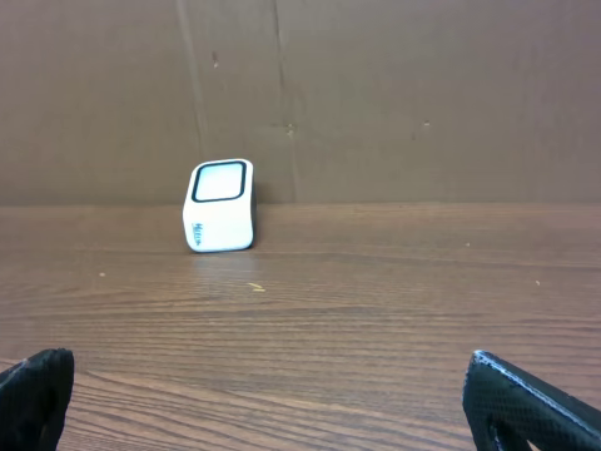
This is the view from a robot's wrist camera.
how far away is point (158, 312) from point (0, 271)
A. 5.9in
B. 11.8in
B. 11.8in
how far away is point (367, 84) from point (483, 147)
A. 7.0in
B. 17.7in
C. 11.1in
A. 7.0in
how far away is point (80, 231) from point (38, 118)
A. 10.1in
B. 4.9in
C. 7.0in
A. 10.1in
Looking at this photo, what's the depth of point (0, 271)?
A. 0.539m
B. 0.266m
A. 0.539m
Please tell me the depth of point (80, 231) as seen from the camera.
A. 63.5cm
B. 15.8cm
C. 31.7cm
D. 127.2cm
A. 63.5cm
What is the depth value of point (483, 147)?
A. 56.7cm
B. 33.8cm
A. 56.7cm
